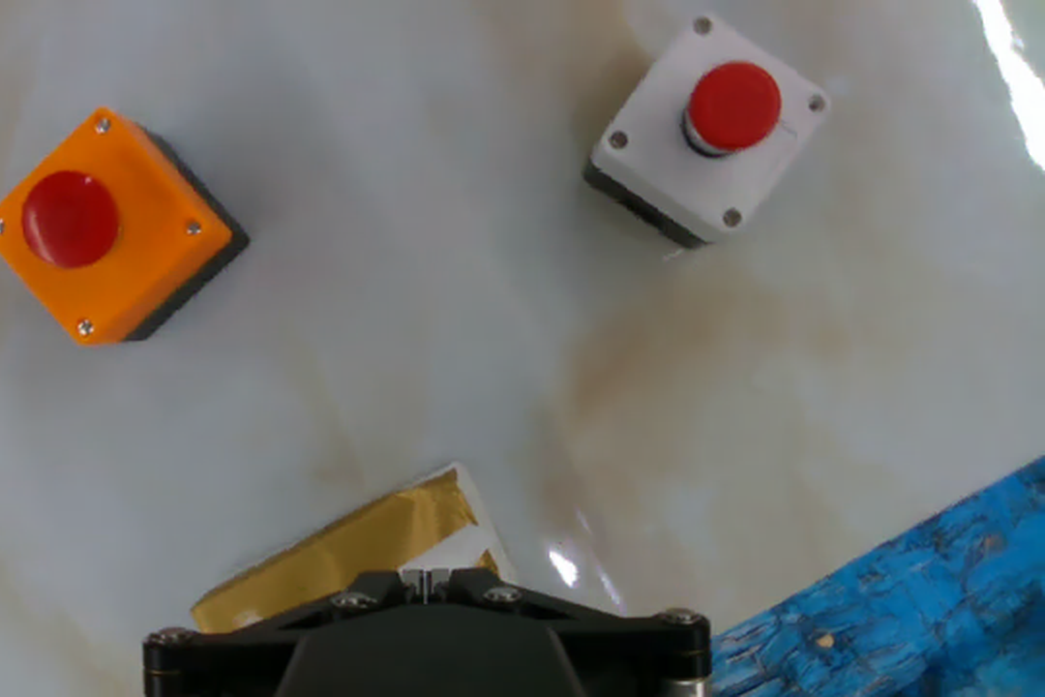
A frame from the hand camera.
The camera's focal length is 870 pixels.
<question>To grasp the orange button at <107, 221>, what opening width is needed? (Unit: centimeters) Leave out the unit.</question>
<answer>3.9</answer>
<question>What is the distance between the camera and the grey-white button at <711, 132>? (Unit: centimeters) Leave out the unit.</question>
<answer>34.2</answer>
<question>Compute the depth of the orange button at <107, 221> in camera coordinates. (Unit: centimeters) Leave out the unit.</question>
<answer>36.3</answer>
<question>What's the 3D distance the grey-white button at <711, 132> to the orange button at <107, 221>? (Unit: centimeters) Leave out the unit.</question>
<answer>24.6</answer>
